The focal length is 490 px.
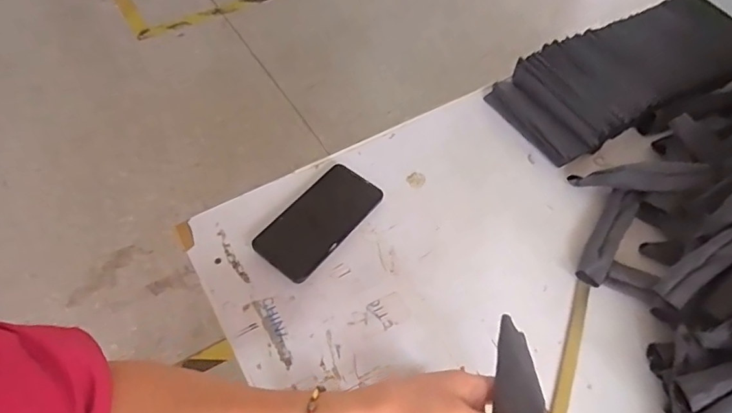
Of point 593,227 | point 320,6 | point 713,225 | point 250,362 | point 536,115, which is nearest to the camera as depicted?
point 250,362

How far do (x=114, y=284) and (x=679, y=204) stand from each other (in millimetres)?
1349

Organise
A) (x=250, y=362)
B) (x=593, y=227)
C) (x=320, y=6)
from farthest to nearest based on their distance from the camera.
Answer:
(x=320, y=6) > (x=593, y=227) > (x=250, y=362)

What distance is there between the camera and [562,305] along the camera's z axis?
0.569 metres

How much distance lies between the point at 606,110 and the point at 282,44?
58.53 inches

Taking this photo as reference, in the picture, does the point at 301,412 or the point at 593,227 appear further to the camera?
the point at 593,227

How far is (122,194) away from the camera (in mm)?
1564

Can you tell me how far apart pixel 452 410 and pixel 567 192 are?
1.329 feet

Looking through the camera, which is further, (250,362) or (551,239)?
(551,239)

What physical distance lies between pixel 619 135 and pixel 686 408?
1.245 feet

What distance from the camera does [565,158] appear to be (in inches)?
26.35

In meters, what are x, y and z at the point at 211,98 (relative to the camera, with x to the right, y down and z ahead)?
(-0.597, -0.414, 1.841)

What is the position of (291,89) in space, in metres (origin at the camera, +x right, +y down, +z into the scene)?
(-0.281, -0.426, 1.791)

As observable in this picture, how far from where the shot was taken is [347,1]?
6.955 feet

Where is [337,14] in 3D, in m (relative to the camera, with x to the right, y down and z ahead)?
(-0.129, -0.798, 2.068)

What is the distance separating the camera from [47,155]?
1.690m

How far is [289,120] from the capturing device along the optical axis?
1736mm

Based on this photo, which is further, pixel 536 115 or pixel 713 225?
pixel 536 115

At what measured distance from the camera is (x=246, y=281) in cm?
55.3

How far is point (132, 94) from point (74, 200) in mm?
582

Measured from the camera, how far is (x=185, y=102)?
73.41 inches

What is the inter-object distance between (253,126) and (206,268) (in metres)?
1.261

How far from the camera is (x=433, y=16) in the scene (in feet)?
7.620
